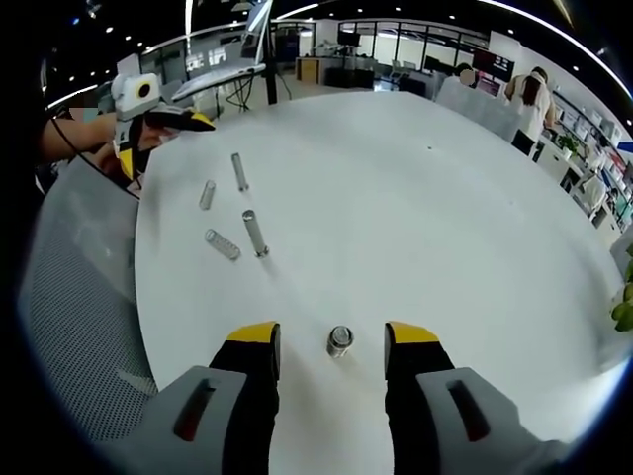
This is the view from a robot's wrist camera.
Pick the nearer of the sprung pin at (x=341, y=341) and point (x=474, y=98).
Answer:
sprung pin at (x=341, y=341)
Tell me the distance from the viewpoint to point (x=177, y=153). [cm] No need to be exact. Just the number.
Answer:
39
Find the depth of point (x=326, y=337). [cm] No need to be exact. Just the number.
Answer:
16
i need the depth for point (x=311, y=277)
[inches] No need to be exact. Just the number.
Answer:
8
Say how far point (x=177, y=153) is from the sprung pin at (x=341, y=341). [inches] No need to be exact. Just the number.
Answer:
21
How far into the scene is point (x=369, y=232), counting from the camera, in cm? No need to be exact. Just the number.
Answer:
24
